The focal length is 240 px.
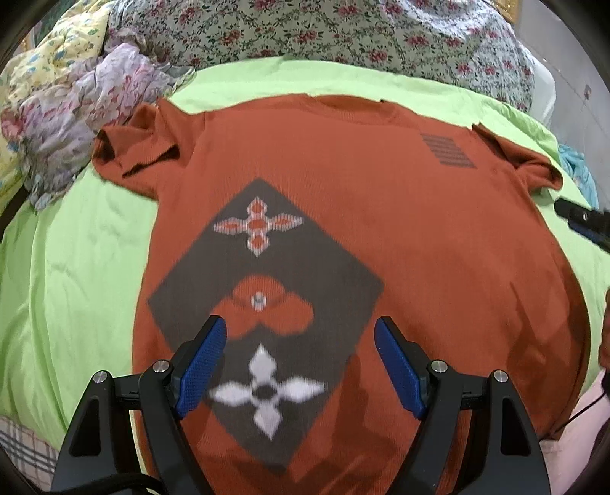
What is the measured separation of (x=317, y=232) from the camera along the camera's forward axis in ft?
0.67

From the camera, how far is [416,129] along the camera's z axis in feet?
1.09

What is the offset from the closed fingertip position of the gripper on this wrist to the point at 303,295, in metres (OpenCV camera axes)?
(0.001, -0.005, 0.042)

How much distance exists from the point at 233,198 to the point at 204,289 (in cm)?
9.9

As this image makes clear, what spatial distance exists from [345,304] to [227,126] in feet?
0.97

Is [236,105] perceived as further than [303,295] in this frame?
Yes

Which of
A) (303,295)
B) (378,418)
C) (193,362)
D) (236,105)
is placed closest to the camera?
(193,362)

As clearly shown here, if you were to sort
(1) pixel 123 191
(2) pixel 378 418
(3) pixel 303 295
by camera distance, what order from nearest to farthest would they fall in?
(2) pixel 378 418 → (3) pixel 303 295 → (1) pixel 123 191

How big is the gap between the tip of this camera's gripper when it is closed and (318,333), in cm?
3.5

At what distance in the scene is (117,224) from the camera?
0.21m

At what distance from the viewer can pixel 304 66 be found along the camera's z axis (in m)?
0.39

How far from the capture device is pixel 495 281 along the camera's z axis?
0.585ft

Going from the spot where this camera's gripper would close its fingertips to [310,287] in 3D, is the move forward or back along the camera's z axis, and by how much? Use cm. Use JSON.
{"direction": "forward", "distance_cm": 4.6}

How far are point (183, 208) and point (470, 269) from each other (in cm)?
29.2

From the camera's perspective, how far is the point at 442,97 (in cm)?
42.2

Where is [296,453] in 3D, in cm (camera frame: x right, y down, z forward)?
(-0.4, 12.7, 11.0)

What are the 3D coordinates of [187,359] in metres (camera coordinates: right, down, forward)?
(-0.043, 0.039, 0.075)

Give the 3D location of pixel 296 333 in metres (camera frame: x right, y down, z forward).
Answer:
(-0.004, 0.054, 0.157)

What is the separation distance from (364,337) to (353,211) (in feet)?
0.39

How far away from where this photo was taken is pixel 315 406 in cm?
12.9

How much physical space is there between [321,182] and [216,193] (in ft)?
0.36

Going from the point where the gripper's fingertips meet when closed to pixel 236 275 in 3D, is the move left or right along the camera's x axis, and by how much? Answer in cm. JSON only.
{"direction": "left", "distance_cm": 5.1}

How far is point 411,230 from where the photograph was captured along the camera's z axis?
211 mm

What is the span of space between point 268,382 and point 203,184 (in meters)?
0.21

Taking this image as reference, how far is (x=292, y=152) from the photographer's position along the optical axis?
0.877 ft

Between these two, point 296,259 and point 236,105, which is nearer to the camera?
point 296,259

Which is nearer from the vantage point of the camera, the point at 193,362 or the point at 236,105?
the point at 193,362
